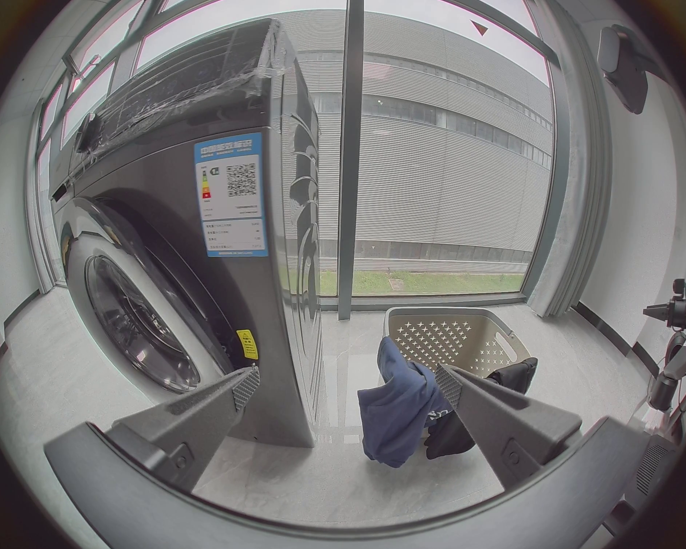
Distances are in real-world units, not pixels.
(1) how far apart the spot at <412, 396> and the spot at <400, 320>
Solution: 0.266 m
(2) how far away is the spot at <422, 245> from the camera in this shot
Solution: 1.026 m
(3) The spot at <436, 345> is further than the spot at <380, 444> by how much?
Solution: 0.256 m
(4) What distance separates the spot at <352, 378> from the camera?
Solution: 0.690 m
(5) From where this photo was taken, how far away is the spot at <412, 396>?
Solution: 0.289 m
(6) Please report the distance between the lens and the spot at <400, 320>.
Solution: 0.539 m
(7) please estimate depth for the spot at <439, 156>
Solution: 0.811 m
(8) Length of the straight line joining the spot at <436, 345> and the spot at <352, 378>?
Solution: 0.347 m
